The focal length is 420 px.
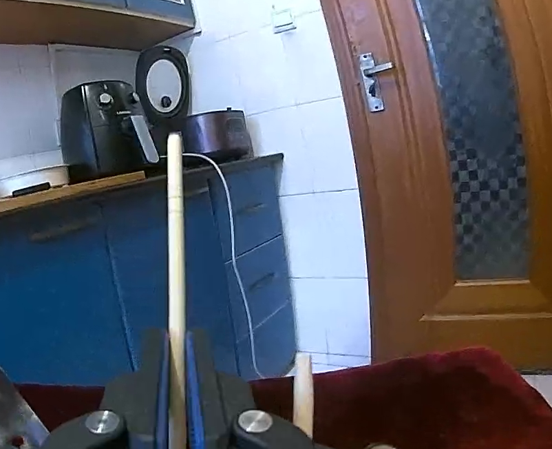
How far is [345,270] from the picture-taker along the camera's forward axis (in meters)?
1.44

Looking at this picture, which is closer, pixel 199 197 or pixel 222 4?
pixel 199 197

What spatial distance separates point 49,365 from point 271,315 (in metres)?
0.83

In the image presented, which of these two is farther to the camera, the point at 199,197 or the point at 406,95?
the point at 406,95

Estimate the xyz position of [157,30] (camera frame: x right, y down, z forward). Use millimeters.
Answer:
(-395, -707, 1372)

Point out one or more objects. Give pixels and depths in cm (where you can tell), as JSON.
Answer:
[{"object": "pale wooden chopstick", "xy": [175, 237]}, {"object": "dark red patterned cloth", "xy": [482, 444], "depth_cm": 23.9}]

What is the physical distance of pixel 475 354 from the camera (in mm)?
360

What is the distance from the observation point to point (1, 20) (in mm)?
874

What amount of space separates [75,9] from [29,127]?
1.322ft

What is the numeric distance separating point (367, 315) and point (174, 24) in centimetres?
122.3

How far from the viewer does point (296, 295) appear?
1537mm

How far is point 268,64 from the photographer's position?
138.8 cm

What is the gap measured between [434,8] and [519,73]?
31.2 cm

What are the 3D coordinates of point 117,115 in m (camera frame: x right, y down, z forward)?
(-0.417, -0.299, 1.052)

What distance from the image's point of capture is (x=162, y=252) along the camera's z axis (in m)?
0.94

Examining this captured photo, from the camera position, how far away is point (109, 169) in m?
1.03

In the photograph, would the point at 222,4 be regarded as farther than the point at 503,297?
Yes

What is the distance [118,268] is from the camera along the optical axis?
0.82 meters
